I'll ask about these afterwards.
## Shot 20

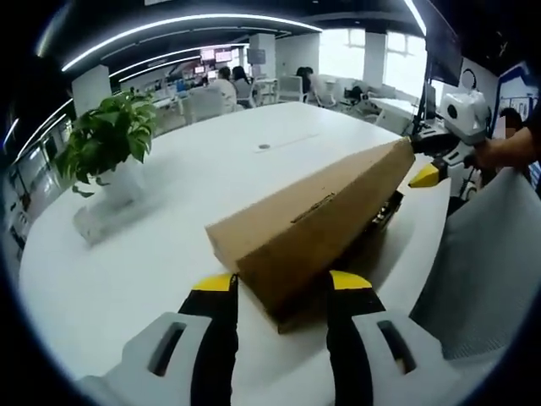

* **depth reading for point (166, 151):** 0.635 m.
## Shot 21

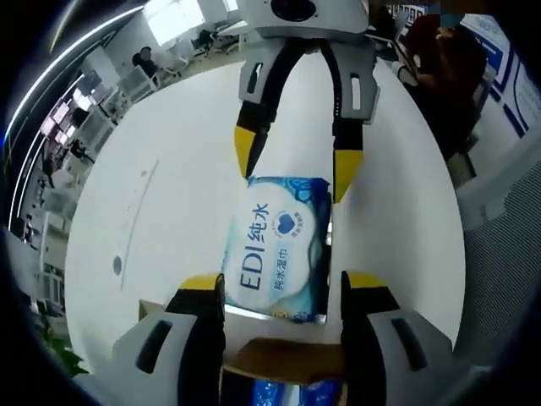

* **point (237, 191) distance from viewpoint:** 0.251 m.
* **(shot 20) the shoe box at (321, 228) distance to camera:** 0.117 m.
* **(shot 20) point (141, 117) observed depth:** 0.353 m.
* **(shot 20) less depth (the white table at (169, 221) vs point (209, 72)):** The white table at (169, 221).
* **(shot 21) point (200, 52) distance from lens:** 2.817 m.
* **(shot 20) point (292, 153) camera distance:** 0.569 m.
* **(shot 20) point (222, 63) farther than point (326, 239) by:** 2.552 m.
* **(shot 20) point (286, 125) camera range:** 0.785 m.
